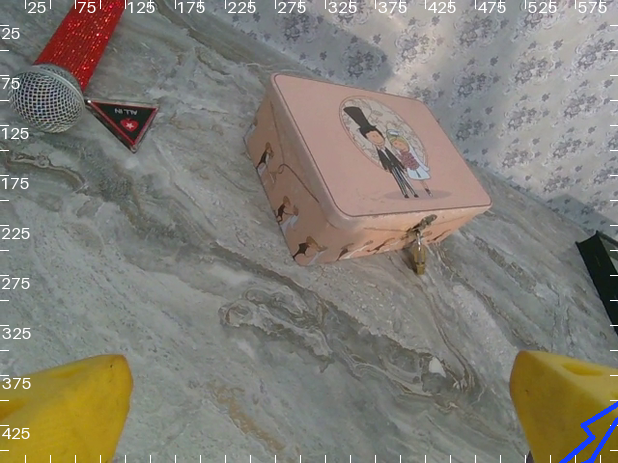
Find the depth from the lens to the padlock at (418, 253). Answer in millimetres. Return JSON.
{"estimate_mm": 426}

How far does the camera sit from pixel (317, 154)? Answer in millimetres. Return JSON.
{"estimate_mm": 336}

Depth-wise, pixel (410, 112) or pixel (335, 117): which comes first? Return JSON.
{"estimate": "pixel (335, 117)"}

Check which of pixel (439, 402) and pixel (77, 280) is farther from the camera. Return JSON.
{"estimate": "pixel (439, 402)"}

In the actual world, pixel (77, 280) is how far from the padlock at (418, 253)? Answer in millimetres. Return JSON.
{"estimate_mm": 327}

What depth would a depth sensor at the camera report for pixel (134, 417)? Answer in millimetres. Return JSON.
{"estimate_mm": 239}

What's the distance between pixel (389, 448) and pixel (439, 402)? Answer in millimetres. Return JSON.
{"estimate_mm": 78}

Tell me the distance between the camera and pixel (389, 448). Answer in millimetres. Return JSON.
{"estimate_mm": 310}

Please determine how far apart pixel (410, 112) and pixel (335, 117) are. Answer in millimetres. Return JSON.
{"estimate_mm": 141}

